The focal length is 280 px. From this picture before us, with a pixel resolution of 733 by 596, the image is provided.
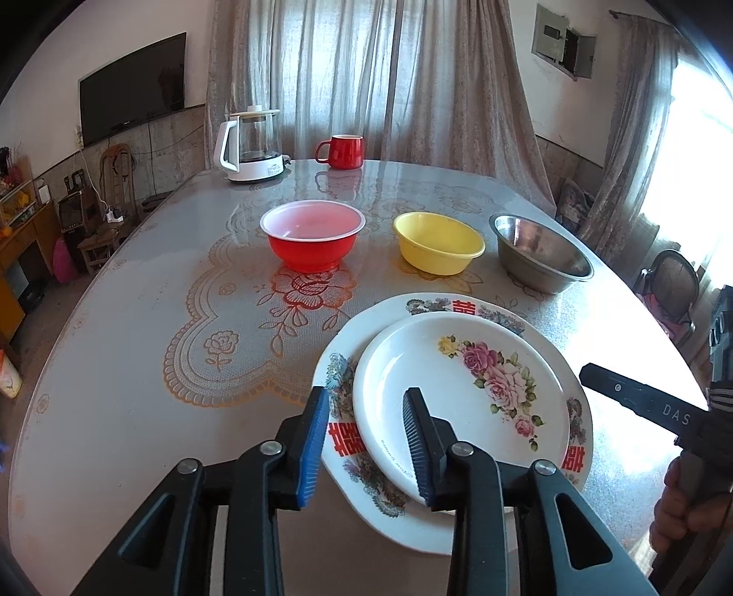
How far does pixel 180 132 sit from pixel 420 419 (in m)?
2.169

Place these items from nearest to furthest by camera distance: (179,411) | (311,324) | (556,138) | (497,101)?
(179,411), (311,324), (497,101), (556,138)

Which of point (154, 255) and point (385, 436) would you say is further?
point (154, 255)

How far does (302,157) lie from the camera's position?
1.563 meters

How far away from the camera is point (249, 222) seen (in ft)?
1.284

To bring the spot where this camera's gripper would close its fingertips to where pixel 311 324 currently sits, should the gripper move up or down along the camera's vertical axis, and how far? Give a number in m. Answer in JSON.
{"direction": "up", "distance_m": 0.030}

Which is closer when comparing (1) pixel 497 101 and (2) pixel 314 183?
(2) pixel 314 183

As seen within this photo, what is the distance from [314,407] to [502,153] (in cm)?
200.0

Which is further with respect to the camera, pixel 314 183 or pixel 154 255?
pixel 314 183

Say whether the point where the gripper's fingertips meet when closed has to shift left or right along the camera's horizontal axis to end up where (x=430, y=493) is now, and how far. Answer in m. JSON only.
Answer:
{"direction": "right", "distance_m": 0.019}

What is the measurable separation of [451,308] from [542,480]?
0.181 meters

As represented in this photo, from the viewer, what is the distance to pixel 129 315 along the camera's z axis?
9.17 inches

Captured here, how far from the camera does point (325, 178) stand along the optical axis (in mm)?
574

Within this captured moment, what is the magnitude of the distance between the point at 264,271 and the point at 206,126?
5.770 feet

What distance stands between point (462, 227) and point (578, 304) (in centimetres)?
21.0

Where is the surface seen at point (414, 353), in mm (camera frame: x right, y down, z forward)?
(37, 25, 207)

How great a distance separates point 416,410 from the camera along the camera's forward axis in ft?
0.320

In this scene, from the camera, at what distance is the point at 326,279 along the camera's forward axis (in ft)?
0.984

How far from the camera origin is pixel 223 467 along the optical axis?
0.069m

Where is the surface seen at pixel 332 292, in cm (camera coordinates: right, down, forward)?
(-3.2, -2.8, 28.5)

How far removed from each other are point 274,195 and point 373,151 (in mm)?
1468

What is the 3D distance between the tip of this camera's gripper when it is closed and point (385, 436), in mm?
47

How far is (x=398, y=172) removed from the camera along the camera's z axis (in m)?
0.666

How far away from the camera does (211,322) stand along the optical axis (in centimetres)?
23.9

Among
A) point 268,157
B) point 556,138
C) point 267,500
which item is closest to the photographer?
point 267,500

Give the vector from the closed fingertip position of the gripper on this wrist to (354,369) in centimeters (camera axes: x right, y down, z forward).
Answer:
(-0.6, -0.3, 4.5)

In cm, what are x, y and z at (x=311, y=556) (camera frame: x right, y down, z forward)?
(-3.0, 13.7, 11.7)
